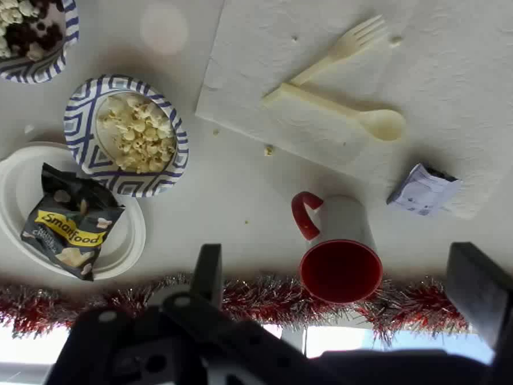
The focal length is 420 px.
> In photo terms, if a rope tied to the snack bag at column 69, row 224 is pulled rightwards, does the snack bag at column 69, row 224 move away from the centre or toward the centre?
toward the centre
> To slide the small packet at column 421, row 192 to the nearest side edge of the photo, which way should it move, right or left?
right
